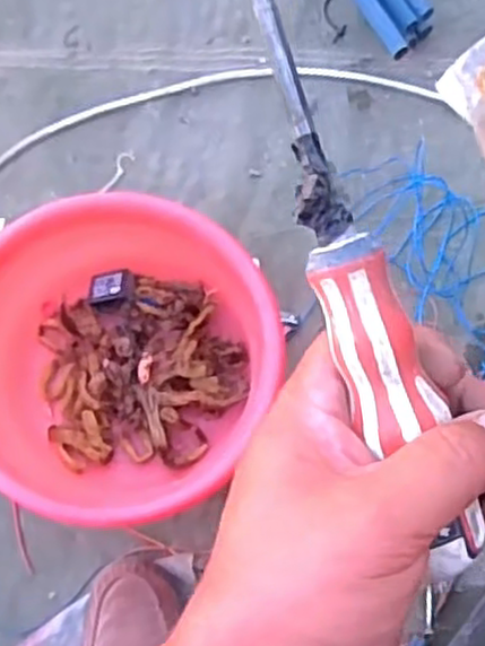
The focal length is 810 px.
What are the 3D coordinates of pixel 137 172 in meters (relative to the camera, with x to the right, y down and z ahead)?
(-0.093, -0.133, 0.783)

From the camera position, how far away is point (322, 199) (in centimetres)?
24.1

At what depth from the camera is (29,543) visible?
29.23 inches

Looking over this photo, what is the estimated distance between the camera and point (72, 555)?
739 millimetres

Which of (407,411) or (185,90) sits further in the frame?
(185,90)

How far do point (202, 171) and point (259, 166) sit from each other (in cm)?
5.2

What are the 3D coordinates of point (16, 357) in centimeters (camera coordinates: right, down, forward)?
(-18.9, 3.3, 71.5)

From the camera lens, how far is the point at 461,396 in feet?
0.872

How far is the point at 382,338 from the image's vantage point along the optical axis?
0.242 metres

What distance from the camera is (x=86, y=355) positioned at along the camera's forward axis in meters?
0.726

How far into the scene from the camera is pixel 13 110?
2.660ft

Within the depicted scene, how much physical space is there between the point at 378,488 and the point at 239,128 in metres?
0.595

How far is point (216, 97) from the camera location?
782 mm

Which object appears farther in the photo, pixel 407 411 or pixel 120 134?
pixel 120 134

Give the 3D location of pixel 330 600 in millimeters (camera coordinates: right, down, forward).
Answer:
(24, 76, 211)

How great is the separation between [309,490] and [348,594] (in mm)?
32

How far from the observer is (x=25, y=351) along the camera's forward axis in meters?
0.723

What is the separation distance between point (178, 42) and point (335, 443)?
24.42 inches

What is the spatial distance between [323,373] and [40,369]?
512 millimetres

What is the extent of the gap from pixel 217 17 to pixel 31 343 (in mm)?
343
